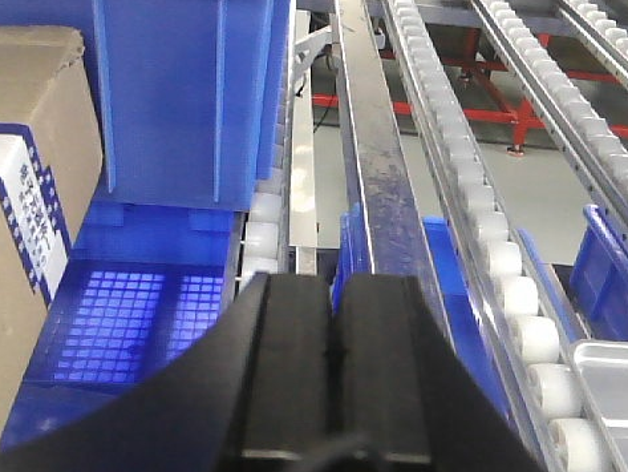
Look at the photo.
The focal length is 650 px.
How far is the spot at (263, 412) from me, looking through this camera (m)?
The depth of the spot at (263, 412) is 0.085 m.

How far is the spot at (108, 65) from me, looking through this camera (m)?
The depth of the spot at (108, 65) is 0.360 m.

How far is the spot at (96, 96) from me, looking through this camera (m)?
The depth of the spot at (96, 96) is 0.371 m.

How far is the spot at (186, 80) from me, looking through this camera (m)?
The depth of the spot at (186, 80) is 0.371 m.

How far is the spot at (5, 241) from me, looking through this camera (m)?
The depth of the spot at (5, 241) is 0.282 m.

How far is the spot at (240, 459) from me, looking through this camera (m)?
The depth of the spot at (240, 459) is 0.077 m.

